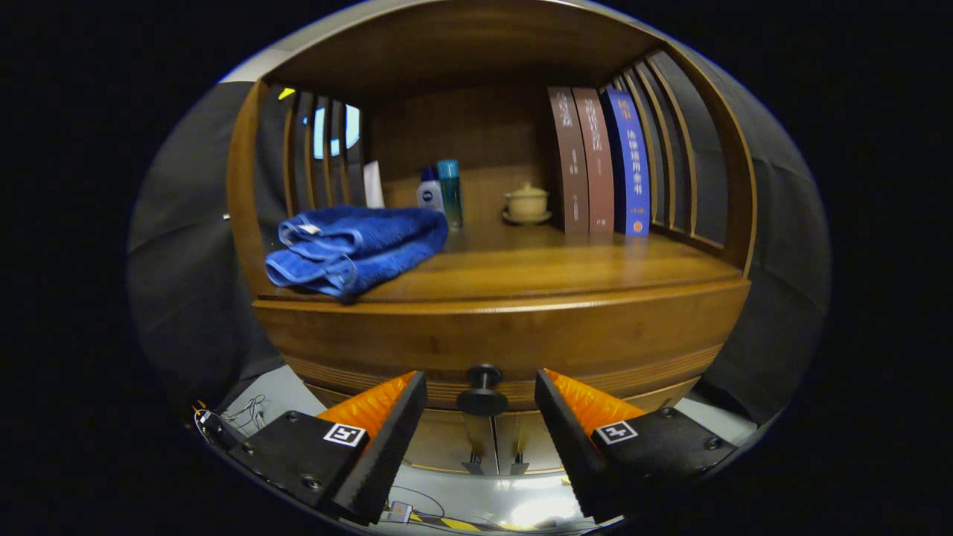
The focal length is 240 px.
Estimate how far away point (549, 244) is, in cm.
27.3
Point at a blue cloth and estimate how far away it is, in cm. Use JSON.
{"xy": [355, 244], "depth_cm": 18.7}
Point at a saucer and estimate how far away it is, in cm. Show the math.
Position in the image: (524, 220)
Endpoints: (502, 216), (548, 218)
Apparent size = √((548 − 502)² + (218 − 216)²) = 46 px
Real size ≈ 7.7 cm
Depth = focal length × real size ÷ apparent size = 240 × 7.7 ÷ 46 = 40.2 cm
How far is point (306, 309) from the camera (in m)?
0.166
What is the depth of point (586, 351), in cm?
15.6
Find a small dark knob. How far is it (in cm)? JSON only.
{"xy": [485, 377], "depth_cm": 16.1}
